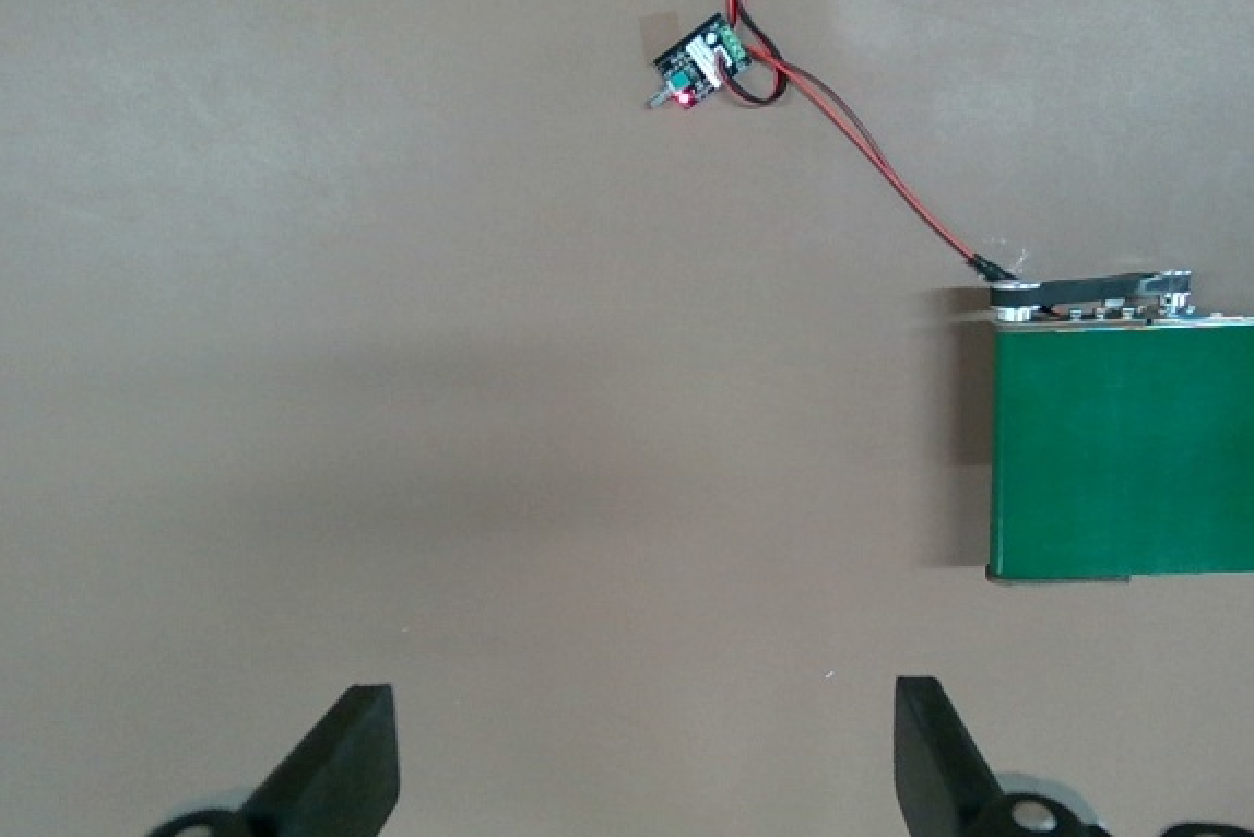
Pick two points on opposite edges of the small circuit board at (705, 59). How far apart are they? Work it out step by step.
Actual span ≈ 6.4 cm
Edges: (650, 100), (736, 37)
Span in pixels = √((736 − 650)² + (100 − 37)²) = 107 px
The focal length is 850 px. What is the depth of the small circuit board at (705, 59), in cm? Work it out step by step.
Distance = focal length × actual span / span in pixels = 850 × 6.4 / 107 = 50.8 cm
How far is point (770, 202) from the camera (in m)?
0.53
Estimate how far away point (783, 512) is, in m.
0.57
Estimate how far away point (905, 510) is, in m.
0.57
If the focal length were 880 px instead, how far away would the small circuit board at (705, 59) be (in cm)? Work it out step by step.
Distance = focal length × actual span / span in pixels = 880 × 6.4 / 107 = 52.6 cm
